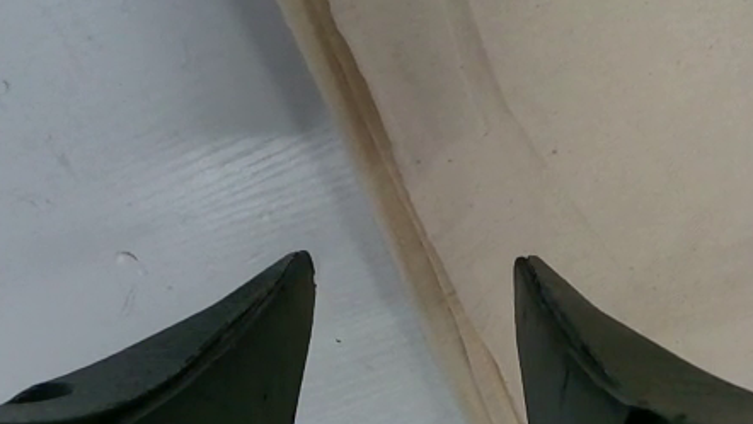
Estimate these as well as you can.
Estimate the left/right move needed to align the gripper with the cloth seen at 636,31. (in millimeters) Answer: right 58 mm
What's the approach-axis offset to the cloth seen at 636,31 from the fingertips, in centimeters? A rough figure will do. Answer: 7 cm
